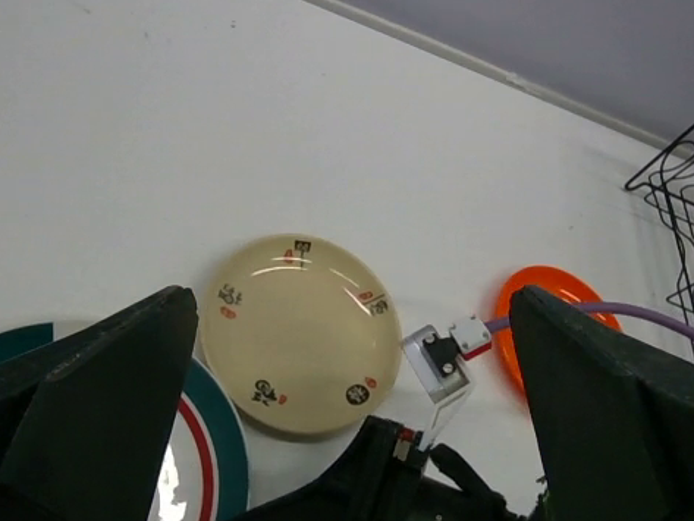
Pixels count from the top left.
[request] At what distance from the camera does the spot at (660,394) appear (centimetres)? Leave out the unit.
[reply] 7.6
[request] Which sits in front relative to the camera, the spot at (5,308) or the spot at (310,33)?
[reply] spot at (5,308)
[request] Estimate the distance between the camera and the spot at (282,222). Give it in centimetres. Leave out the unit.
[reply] 46.4
